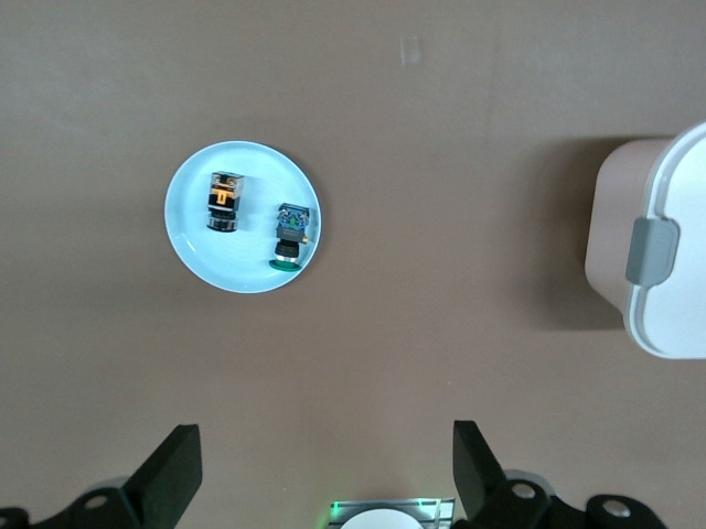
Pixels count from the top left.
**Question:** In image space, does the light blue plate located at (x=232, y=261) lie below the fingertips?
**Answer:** no

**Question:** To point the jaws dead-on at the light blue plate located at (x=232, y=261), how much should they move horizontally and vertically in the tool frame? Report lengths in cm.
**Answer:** 14.9 to the left; 3.8 up

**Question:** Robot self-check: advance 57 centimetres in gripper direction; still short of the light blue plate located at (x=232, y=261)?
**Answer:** no

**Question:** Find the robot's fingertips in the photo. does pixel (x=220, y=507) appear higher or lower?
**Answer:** lower

